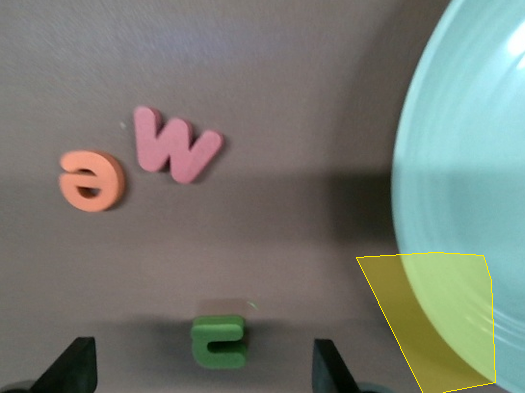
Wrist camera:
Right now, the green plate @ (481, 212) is 12.6 cm from the gripper tips.
